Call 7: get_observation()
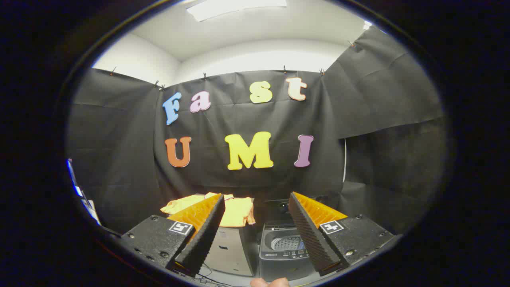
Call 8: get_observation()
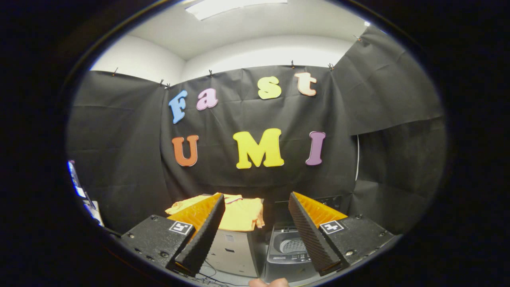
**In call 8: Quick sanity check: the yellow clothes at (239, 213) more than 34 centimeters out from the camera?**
yes

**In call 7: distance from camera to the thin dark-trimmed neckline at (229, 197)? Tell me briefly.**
61.8 centimeters, roughly.

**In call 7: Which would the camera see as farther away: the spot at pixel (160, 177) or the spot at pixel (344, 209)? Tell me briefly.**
The spot at pixel (160, 177) is deeper.

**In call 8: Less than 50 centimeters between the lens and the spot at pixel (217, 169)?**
no

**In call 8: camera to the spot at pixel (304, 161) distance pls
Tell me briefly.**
Roughly 89.1 centimeters from the viewpoint.

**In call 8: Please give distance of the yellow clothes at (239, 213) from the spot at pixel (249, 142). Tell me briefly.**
Close to 58.9 centimeters.

